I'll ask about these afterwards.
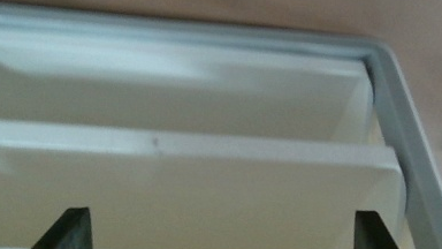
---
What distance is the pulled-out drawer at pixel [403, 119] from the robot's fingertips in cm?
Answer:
12.6
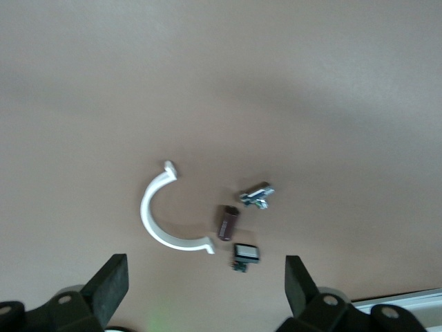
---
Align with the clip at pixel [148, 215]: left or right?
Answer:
left
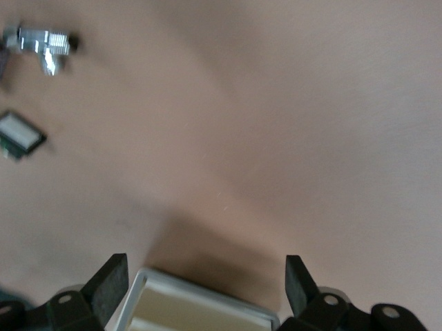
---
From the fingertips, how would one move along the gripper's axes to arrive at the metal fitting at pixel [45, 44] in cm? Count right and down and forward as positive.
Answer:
[-14.9, -16.5, 8.7]
